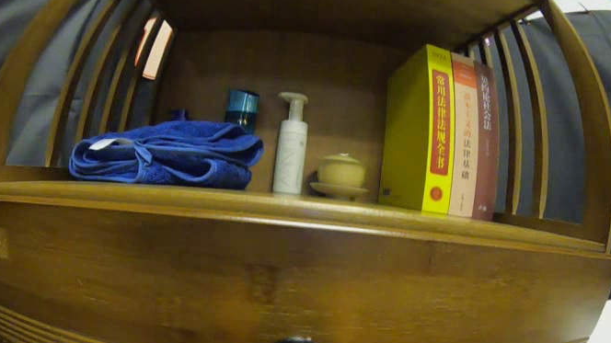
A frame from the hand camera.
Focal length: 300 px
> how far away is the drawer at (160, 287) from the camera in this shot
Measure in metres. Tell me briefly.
The drawer at (160, 287) is at a depth of 0.124 m.
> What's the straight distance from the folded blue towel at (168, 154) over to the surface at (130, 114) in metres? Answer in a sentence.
The vector from the folded blue towel at (168, 154) to the surface at (130, 114) has a length of 0.267 m.
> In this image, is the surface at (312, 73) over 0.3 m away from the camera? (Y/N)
Y
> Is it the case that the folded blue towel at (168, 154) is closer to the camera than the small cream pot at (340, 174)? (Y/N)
Y
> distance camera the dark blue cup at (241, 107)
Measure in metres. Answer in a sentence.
Seen from the camera, the dark blue cup at (241, 107) lies at a depth of 0.492 m.
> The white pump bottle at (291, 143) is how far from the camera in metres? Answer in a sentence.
Measured from the camera, the white pump bottle at (291, 143) is 0.509 m away.
